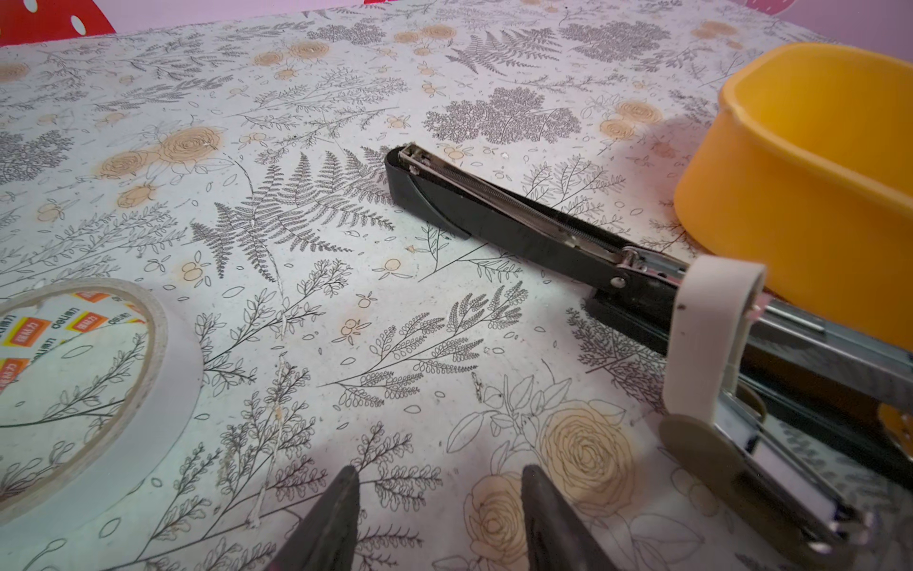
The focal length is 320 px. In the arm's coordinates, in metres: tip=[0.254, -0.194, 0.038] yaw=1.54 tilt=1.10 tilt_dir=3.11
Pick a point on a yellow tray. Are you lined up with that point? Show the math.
Yellow tray: pixel (791, 198)
Where the gripper would land if lowered straight down: (439, 499)
Gap right in the image ≈ 0.160 m
Gap up in the image ≈ 0.105 m
Image right, in the arm's axes = (cos(yaw), sin(yaw)) = (cos(1.54), sin(1.54)) = (0.031, 1.000)
Image up, in the arm's axes = (-sin(yaw), cos(yaw)) = (-1.000, 0.031)
Move = gap right · image right + gap up · image up = 0.160 · (0.031, 1.000) + 0.105 · (-1.000, 0.031) = (-0.100, 0.163) m
Target = tip + move = (0.254, -0.194) + (-0.100, 0.163) = (0.154, -0.031) m
Distance to move = √((-0.100)² + 0.163²) = 0.191 m
Lined up (within 0.02 m)? 0.191 ≥ 0.02, so no
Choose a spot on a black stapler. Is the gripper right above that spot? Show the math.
Black stapler: pixel (519, 222)
Where the gripper would land if lowered straight down: (439, 499)
Gap right in the image ≈ 0.041 m
Gap up in the image ≈ 0.111 m
Image right, in the arm's axes = (cos(yaw), sin(yaw)) = (cos(1.54), sin(1.54)) = (0.031, 1.000)
Image up, in the arm's axes = (-sin(yaw), cos(yaw)) = (-1.000, 0.031)
Move = gap right · image right + gap up · image up = 0.041 · (0.031, 1.000) + 0.111 · (-1.000, 0.031) = (-0.110, 0.044) m
Target = tip + move = (0.254, -0.194) + (-0.110, 0.044) = (0.144, -0.150) m
Distance to move = √((-0.110)² + 0.044²) = 0.118 m
Lined up (within 0.02 m)? 0.118 ≥ 0.02, so no
